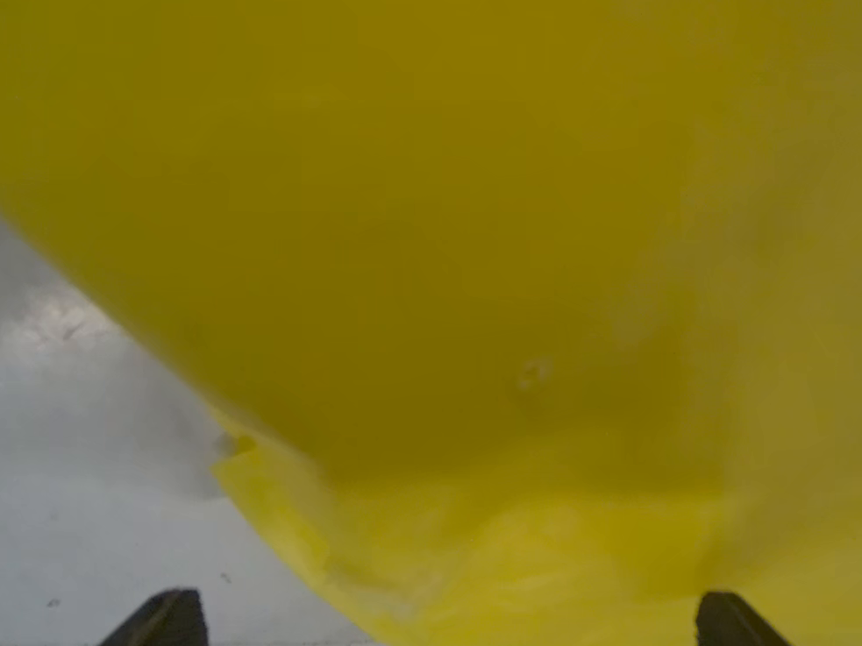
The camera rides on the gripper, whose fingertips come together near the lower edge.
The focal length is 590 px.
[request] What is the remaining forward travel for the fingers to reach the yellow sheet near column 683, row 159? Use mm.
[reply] 22 millimetres
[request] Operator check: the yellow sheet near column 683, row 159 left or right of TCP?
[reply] right
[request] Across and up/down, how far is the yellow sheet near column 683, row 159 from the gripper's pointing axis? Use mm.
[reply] right: 33 millimetres and up: 65 millimetres
